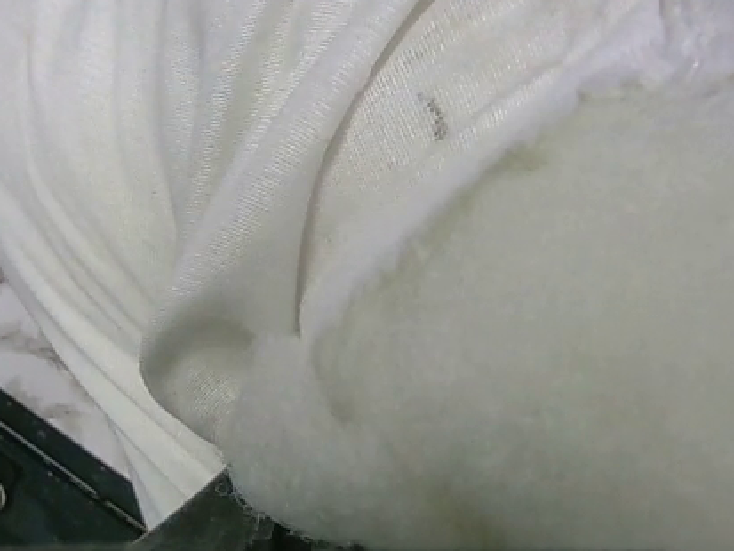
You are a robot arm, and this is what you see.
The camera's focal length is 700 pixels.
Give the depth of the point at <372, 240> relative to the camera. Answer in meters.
Roughly 0.096 meters.

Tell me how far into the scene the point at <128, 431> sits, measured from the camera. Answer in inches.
About 5.7 inches.

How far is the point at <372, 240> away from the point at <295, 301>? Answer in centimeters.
About 1.5 centimeters.

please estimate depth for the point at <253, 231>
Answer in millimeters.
About 96 millimeters.

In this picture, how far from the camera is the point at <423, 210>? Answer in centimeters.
Around 9.5 centimeters.

